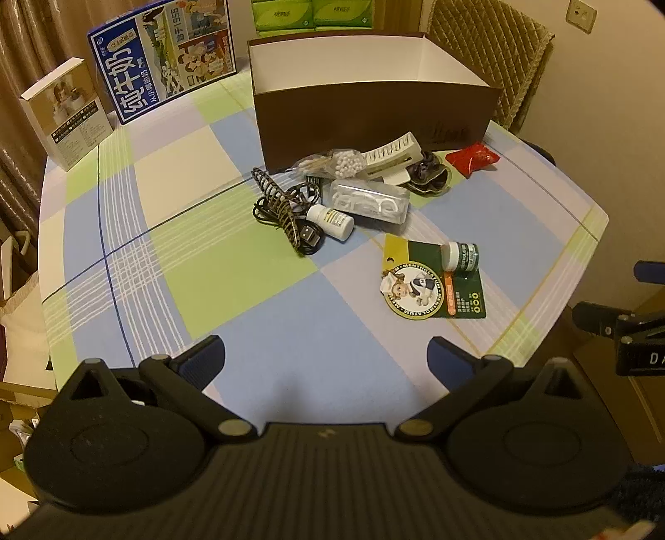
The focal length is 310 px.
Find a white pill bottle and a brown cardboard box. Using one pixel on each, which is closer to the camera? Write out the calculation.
White pill bottle: at (332, 219), depth: about 32.3 cm
Brown cardboard box: at (374, 120), depth: about 36.2 cm
Comparison: 32.3 < 36.2
Closer to the camera: white pill bottle
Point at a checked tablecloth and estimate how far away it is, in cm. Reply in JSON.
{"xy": [290, 316], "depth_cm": 29.4}
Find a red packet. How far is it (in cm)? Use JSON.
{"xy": [471, 158], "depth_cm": 38.6}
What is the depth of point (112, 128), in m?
0.49
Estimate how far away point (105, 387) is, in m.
0.07
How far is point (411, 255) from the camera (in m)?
0.32
